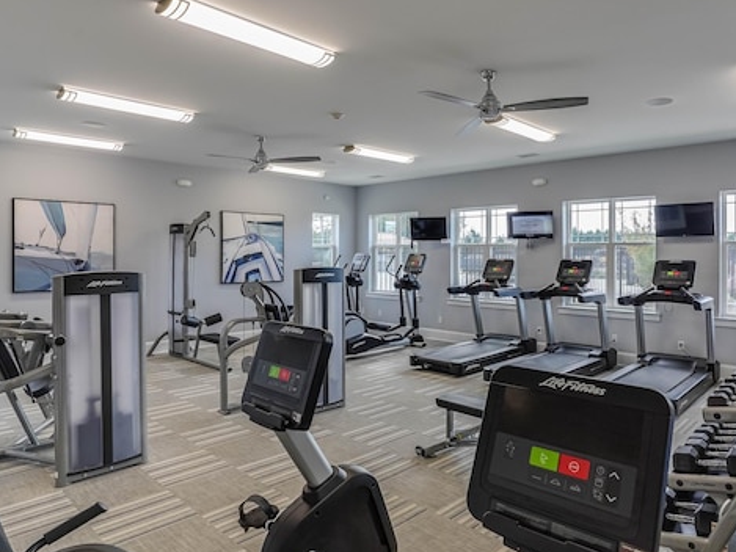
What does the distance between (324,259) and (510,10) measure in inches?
295

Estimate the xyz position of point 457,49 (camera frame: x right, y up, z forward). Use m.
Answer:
(0.59, 1.49, 3.46)

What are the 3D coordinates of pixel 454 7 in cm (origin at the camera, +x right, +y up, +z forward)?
(47, 148, 287)

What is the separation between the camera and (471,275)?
29.2 ft

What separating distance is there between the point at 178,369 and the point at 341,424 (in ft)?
10.2

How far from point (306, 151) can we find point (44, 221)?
11.1ft

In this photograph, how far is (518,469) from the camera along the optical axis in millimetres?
1027

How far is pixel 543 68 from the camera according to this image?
3749mm

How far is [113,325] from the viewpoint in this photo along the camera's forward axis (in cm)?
380

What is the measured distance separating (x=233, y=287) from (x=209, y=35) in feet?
19.1

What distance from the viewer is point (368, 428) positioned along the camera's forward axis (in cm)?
461

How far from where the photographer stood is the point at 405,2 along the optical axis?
2831mm

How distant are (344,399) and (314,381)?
3769 millimetres

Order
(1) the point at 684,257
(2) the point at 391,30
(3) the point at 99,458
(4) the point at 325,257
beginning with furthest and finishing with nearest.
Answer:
(4) the point at 325,257 > (1) the point at 684,257 > (3) the point at 99,458 > (2) the point at 391,30

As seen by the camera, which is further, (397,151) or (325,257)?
(325,257)

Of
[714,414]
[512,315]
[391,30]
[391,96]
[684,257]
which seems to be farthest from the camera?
[512,315]

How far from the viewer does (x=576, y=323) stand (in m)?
7.44

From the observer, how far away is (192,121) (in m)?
5.55

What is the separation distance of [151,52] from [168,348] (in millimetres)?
5162

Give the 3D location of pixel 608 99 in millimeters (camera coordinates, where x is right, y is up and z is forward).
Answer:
(2085, 1533, 4469)

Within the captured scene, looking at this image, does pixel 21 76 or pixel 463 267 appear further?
pixel 463 267

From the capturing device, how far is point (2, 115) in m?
5.45

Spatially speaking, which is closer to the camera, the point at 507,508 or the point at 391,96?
the point at 507,508
